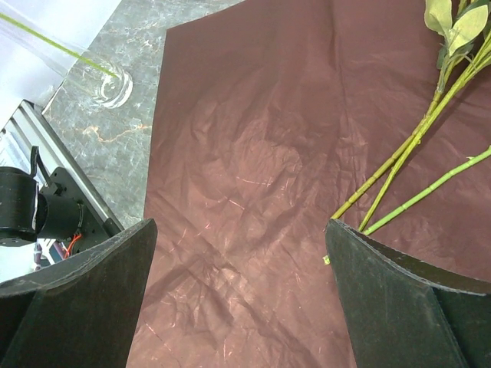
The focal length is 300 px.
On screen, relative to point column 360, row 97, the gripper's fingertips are lower.
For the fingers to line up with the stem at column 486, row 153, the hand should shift 222 mm right.
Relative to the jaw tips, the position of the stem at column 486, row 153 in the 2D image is higher.
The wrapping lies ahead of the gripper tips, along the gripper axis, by 233 mm.
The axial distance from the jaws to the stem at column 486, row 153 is 113 mm.
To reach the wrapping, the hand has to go right.
